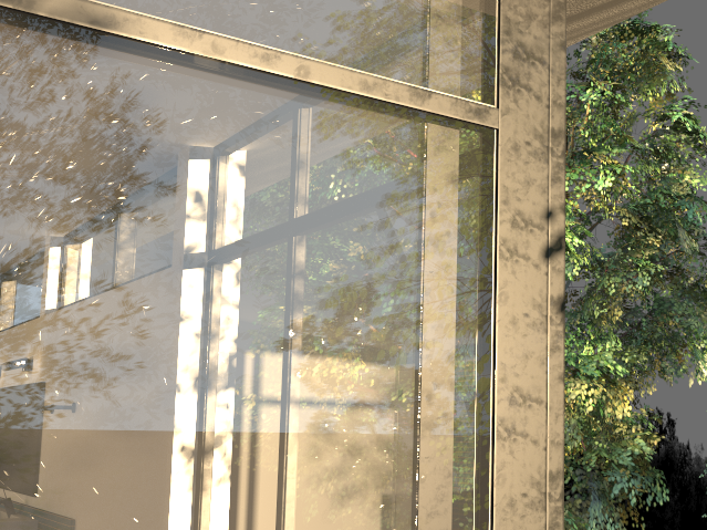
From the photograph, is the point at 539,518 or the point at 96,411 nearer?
the point at 96,411

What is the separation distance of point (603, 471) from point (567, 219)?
7.75 feet

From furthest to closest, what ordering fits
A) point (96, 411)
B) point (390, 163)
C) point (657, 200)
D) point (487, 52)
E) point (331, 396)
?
point (657, 200), point (487, 52), point (390, 163), point (331, 396), point (96, 411)

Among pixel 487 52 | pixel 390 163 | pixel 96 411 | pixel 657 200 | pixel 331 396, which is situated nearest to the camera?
pixel 96 411

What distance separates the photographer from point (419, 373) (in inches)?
80.7

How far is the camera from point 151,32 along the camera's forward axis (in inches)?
73.4

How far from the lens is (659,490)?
8.70m

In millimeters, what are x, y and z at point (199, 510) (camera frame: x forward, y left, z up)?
(1792, 272, -440)

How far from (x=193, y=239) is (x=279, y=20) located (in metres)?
0.48

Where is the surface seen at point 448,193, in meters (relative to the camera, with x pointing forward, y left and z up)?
(2.15, -0.21, 0.16)

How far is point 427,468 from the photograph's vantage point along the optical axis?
2028mm

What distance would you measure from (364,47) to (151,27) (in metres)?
0.45

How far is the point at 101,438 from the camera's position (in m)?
1.73

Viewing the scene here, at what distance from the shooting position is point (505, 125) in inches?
88.2

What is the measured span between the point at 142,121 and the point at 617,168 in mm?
8350

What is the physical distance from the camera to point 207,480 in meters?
1.81

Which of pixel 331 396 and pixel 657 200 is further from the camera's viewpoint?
pixel 657 200

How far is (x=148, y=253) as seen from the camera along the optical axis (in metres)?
1.81

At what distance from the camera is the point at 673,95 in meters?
10.8

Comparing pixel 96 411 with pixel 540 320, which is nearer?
pixel 96 411

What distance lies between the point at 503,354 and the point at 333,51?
0.74 meters

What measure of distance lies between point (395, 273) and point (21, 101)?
76 cm

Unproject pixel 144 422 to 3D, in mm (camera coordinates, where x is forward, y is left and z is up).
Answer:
(1768, 360, -275)
